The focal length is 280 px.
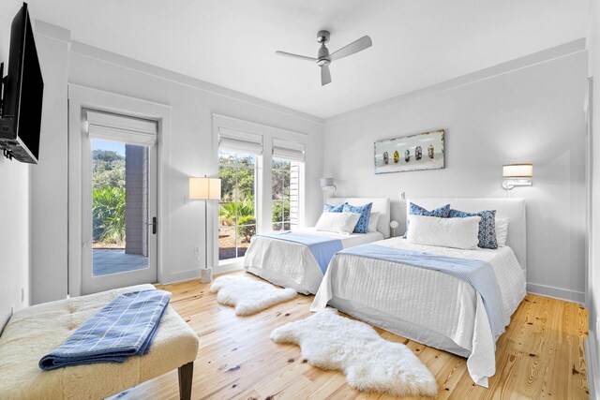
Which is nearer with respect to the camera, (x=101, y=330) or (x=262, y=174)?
(x=101, y=330)

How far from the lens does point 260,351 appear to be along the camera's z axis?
2.08 metres

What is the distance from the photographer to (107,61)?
3.10 m

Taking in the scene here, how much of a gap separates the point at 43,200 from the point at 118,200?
2.49 feet

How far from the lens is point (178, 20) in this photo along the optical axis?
253 centimetres

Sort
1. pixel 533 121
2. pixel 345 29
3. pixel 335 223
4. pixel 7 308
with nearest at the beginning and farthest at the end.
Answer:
pixel 7 308, pixel 345 29, pixel 533 121, pixel 335 223

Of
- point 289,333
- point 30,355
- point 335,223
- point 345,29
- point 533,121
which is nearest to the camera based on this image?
point 30,355

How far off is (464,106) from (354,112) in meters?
1.78

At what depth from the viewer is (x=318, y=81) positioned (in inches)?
151

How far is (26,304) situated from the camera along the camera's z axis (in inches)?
90.8

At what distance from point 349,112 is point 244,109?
1.92m

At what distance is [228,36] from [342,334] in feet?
9.74

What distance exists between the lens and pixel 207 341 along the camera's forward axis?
7.32ft

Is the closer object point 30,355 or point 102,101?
point 30,355

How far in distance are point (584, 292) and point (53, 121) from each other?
18.2 feet

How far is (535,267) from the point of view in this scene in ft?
10.4

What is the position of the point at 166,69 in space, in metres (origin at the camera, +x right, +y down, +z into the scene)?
(-1.70, -1.65, 3.52)

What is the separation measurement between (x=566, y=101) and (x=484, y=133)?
0.79 metres

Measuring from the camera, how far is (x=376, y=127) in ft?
15.3

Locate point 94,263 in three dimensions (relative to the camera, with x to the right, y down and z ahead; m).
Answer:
(-2.33, 0.72, 3.14)

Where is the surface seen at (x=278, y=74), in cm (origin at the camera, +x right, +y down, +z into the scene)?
(-27, -164, 361)

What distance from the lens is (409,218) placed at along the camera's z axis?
365 centimetres

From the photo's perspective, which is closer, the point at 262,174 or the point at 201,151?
the point at 201,151
